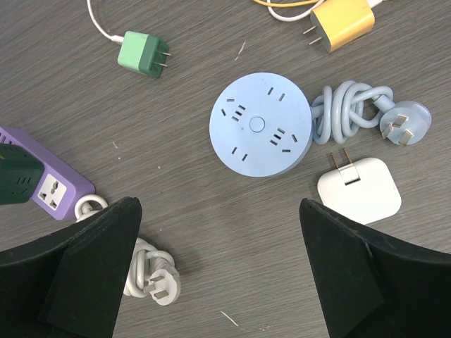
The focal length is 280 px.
Based on the photo, which is farther from the gripper's fingertips: the round blue socket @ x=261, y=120 or the yellow plug @ x=340, y=21?
Answer:
The yellow plug.
Which one, the white charger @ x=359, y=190 or the green plug @ x=143, y=53, is farther from the gripper's fingertips?
Answer:
The green plug.
